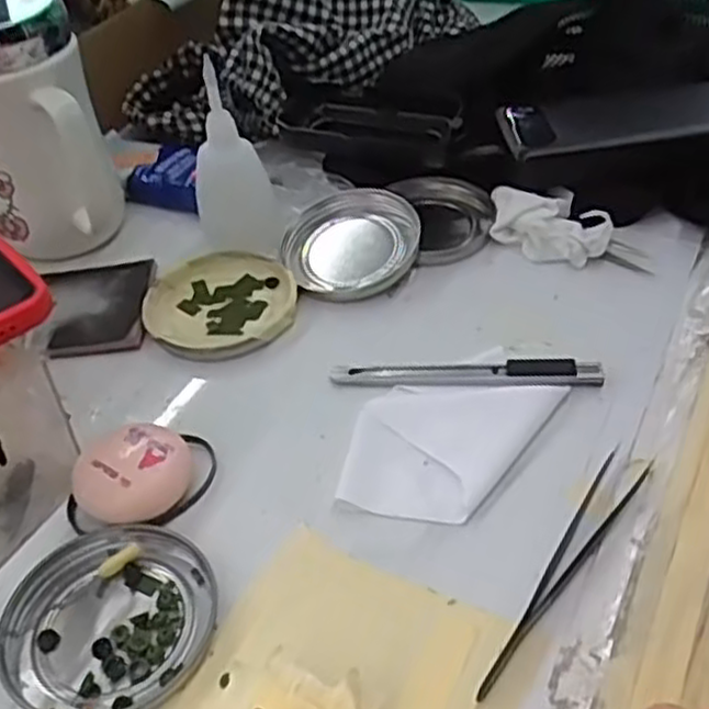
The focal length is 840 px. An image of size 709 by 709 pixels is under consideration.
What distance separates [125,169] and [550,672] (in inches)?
15.90

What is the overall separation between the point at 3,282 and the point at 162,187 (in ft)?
0.632

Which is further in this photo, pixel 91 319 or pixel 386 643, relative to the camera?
pixel 91 319

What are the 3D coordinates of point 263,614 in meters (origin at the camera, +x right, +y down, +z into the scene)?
(-0.034, 0.098, 0.316)

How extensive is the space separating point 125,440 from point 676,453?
0.235 m

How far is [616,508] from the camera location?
1.111ft

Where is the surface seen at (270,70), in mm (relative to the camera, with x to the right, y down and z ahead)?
(-53, -178, 525)

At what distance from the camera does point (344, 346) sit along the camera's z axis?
41.8 centimetres

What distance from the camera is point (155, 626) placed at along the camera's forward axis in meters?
0.317

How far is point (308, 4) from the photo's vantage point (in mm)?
560

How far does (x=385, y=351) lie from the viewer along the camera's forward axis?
0.413 metres

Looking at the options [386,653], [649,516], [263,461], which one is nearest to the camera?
[386,653]

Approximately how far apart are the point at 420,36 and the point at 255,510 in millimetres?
429

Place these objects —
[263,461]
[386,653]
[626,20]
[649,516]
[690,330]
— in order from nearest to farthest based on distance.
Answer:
[386,653], [649,516], [263,461], [690,330], [626,20]

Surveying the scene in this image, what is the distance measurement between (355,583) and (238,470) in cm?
7.8

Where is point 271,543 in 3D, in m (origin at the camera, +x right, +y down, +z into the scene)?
(-0.034, 0.077, 0.339)

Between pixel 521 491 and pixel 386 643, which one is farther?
pixel 521 491

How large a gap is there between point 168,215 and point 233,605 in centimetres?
28.3

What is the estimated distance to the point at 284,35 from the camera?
1.752ft

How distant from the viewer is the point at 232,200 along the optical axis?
47.2cm

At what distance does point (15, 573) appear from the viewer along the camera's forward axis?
34.0 centimetres

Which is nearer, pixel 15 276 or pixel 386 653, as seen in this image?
pixel 386 653

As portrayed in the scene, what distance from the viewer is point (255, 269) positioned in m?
0.468
